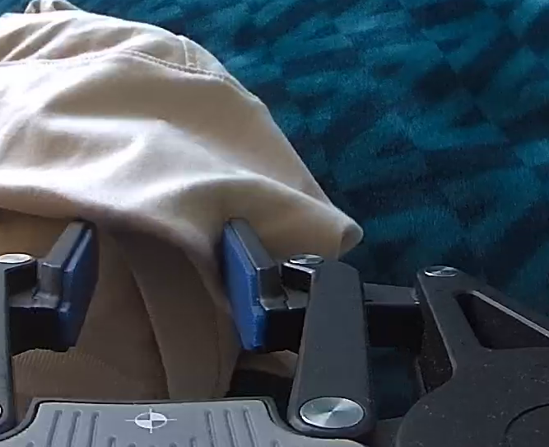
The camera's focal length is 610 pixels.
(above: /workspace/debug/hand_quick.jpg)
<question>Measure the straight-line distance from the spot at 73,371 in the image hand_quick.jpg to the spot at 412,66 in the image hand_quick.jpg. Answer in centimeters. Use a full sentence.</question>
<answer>distance from the spot at 73,371 in the image hand_quick.jpg to the spot at 412,66 in the image hand_quick.jpg is roughly 17.5 centimetres</answer>
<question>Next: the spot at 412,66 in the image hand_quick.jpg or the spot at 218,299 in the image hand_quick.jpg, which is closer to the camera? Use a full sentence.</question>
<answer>Depth-wise, of the spot at 412,66 in the image hand_quick.jpg and the spot at 218,299 in the image hand_quick.jpg, the nearer is the spot at 218,299 in the image hand_quick.jpg.</answer>
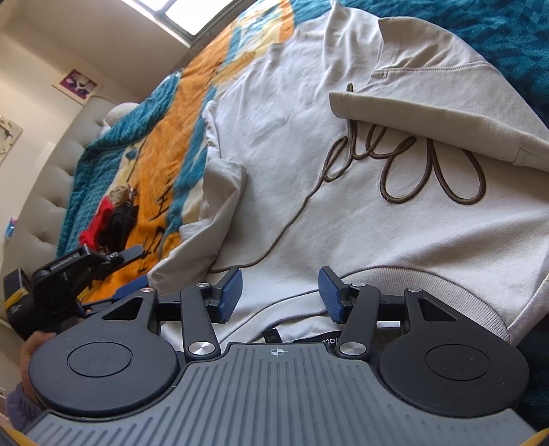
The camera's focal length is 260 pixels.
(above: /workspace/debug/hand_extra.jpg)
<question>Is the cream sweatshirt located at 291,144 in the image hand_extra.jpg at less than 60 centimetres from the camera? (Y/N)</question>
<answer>Y</answer>
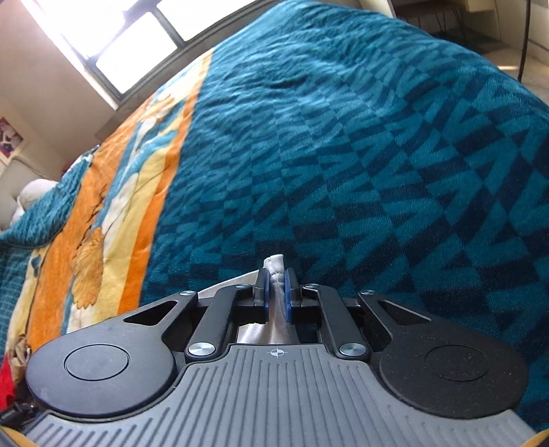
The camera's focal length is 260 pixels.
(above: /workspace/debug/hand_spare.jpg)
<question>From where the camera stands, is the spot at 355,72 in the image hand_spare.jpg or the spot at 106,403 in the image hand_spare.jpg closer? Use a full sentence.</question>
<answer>Of the spot at 106,403 in the image hand_spare.jpg and the spot at 355,72 in the image hand_spare.jpg, the one nearer the lens is the spot at 106,403 in the image hand_spare.jpg.</answer>
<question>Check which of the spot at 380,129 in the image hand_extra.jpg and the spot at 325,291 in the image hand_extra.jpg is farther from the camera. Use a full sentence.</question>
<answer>Between the spot at 380,129 in the image hand_extra.jpg and the spot at 325,291 in the image hand_extra.jpg, the more distant from the lens is the spot at 380,129 in the image hand_extra.jpg.</answer>
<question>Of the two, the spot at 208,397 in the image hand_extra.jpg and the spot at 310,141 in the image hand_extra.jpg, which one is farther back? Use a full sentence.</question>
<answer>Of the two, the spot at 208,397 in the image hand_extra.jpg and the spot at 310,141 in the image hand_extra.jpg, the farther is the spot at 310,141 in the image hand_extra.jpg.</answer>
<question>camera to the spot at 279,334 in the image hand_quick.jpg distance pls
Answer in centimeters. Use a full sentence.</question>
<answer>The spot at 279,334 in the image hand_quick.jpg lies at roughly 9.9 centimetres from the camera.</answer>
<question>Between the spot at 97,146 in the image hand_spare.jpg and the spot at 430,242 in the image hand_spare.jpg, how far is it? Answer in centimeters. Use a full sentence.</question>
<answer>The straight-line distance between the spot at 430,242 in the image hand_spare.jpg and the spot at 97,146 in the image hand_spare.jpg is 158.5 centimetres.</answer>
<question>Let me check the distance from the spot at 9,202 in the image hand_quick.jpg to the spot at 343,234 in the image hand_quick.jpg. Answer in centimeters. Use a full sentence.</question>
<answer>The distance from the spot at 9,202 in the image hand_quick.jpg to the spot at 343,234 in the image hand_quick.jpg is 8.6 centimetres.</answer>
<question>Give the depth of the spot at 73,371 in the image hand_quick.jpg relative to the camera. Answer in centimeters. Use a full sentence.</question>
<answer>The image puts the spot at 73,371 in the image hand_quick.jpg at a depth of 15.8 centimetres.</answer>
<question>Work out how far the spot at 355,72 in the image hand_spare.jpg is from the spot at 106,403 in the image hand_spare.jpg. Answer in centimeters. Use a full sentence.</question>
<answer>The estimated distance from the spot at 106,403 in the image hand_spare.jpg to the spot at 355,72 in the image hand_spare.jpg is 32.9 centimetres.</answer>
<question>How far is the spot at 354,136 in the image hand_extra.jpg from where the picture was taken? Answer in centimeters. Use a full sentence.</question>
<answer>The depth of the spot at 354,136 in the image hand_extra.jpg is 20.7 centimetres.</answer>
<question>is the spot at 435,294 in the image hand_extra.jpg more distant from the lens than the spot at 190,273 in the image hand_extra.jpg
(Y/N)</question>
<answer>N</answer>
